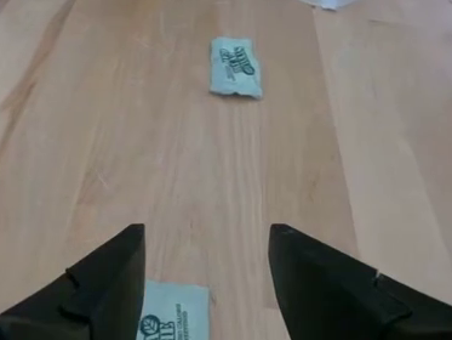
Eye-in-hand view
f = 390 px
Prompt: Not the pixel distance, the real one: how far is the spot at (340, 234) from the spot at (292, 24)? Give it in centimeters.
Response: 18cm

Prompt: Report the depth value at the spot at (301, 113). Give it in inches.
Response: 10in

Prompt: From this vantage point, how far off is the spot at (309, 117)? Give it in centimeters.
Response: 26cm

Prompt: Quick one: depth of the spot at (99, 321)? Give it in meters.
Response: 0.06m

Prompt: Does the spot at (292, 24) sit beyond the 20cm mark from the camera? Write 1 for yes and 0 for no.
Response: 1

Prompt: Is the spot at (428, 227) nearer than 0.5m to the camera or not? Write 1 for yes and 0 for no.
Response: 1

